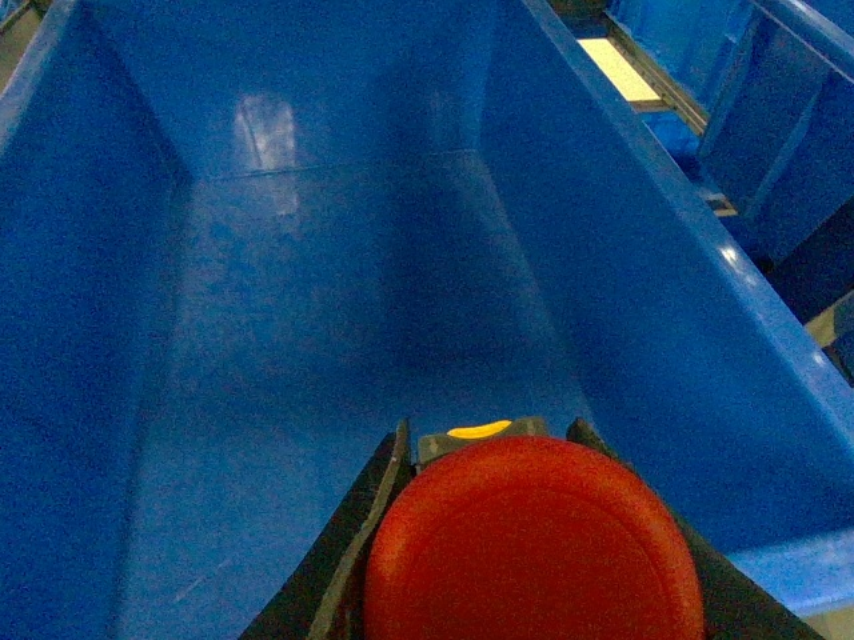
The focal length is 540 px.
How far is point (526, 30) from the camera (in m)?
0.405
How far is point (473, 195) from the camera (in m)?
0.523
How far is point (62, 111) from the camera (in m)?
0.342
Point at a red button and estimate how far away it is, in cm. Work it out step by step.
Pixel: (534, 547)
Edges: (375, 538), (683, 538)
Span in the image = 683 - 375 = 308 px
Physical span ≈ 3.8 cm
Distance = focal length × physical span / span in the image = 540 × 3.8 / 308 = 6.7 cm
